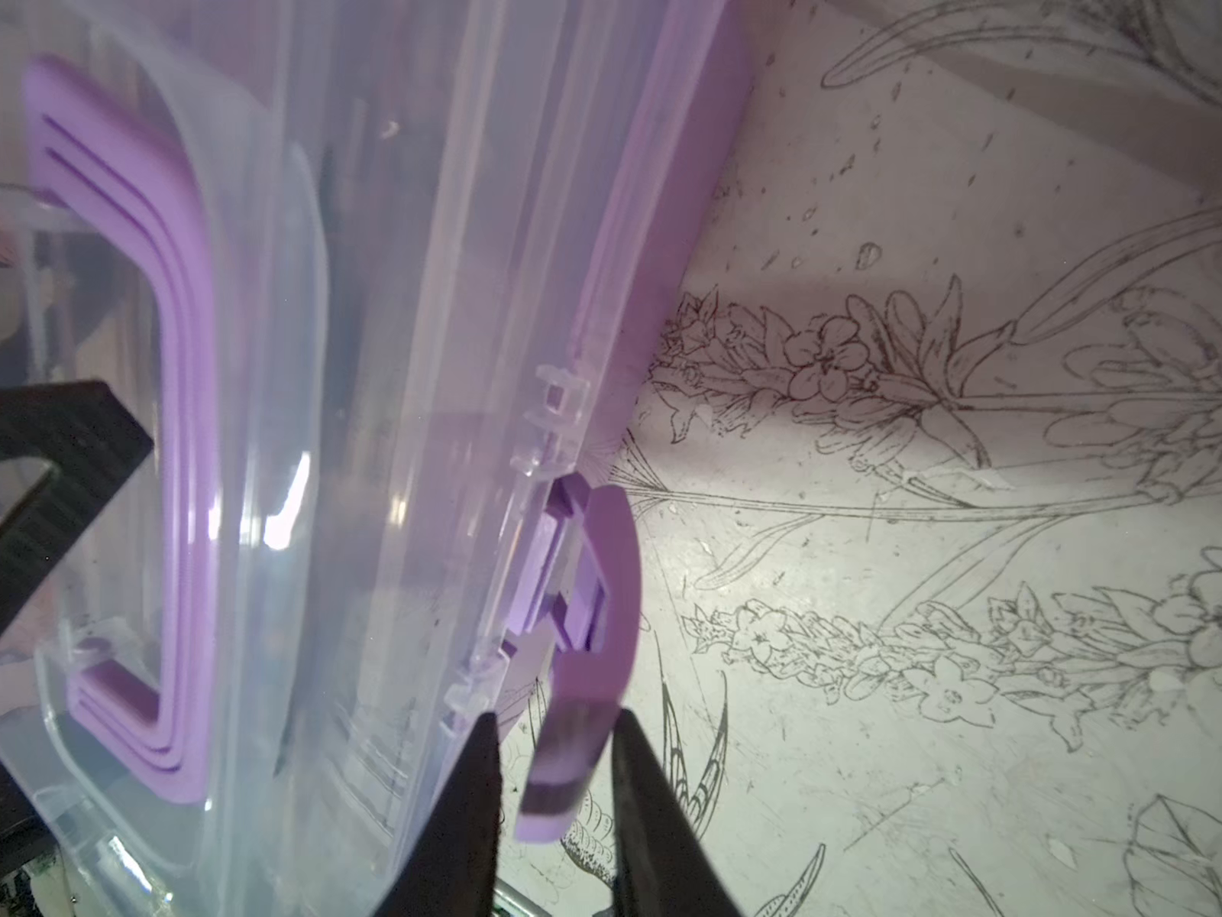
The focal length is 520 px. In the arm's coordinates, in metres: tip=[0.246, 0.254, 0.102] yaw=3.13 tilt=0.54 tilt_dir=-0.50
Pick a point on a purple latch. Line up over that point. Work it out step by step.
Purple latch: at (593, 622)
Spot straight below the gripper: (555, 743)
Offset right in the image ≈ 0.002 m
Offset up in the image ≈ 0.018 m
Image right, in the arm's axes = (cos(yaw), sin(yaw)) = (cos(3.13), sin(3.13)) = (-1.000, 0.012)
Image up, in the arm's axes = (-sin(yaw), cos(yaw)) = (-0.012, -1.000)
Move = offset right × image right + offset up × image up = 0.002 × (-1.000, 0.012) + 0.018 × (-0.012, -1.000) = (-0.002, -0.018) m
Target = tip + move = (0.246, 0.254) + (-0.002, -0.018) = (0.244, 0.236) m
Distance to move = √((-0.002)² + (-0.018)²) = 0.018 m
Lined up before the move (within 0.02 m)? 0.018 < 0.02, so yes
